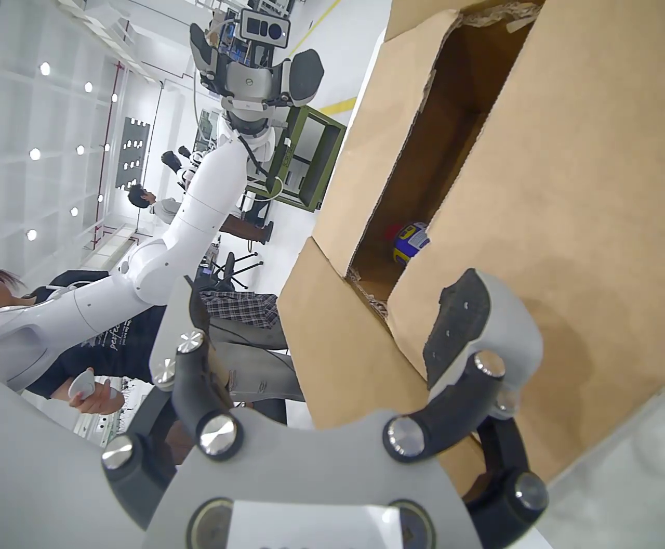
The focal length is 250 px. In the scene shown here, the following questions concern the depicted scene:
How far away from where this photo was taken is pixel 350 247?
0.241 meters

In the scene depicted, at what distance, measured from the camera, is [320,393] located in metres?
0.228

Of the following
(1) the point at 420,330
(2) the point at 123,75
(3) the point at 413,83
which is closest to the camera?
(1) the point at 420,330

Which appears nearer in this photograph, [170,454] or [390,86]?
[170,454]

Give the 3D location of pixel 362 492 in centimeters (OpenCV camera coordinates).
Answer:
(0.8, 4.6, 4.8)

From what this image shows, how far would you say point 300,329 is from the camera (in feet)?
0.947

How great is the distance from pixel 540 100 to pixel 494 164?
1.39 inches

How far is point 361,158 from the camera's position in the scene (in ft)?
0.822

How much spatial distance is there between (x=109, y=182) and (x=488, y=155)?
7.564 m

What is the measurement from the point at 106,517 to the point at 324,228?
0.421 meters

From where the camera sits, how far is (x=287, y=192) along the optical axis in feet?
6.775

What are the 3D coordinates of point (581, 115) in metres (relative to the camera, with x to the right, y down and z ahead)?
(0.114, -0.068, 0.096)

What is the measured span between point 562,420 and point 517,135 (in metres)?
0.135

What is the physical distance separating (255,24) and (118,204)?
23.638ft

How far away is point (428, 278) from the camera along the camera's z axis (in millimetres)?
156

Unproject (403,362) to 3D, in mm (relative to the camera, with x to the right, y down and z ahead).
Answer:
(53, 64, 165)

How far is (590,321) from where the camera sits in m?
0.089

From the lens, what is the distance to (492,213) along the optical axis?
128 mm

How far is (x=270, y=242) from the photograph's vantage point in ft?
10.357

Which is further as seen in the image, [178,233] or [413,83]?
[178,233]

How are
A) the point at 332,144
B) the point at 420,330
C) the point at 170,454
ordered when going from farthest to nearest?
the point at 332,144
the point at 420,330
the point at 170,454

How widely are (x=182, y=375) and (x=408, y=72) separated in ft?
0.860

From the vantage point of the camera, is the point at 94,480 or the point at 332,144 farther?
the point at 332,144
